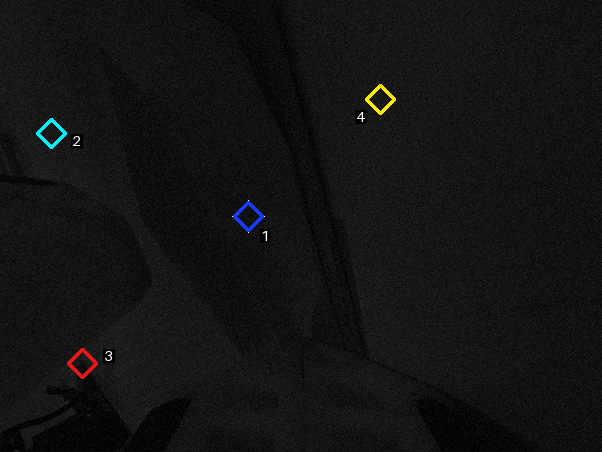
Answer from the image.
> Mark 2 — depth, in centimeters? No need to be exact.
24
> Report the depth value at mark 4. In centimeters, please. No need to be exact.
6
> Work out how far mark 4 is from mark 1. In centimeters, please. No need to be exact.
5
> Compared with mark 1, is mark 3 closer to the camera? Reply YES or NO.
NO
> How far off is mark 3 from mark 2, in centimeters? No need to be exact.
34
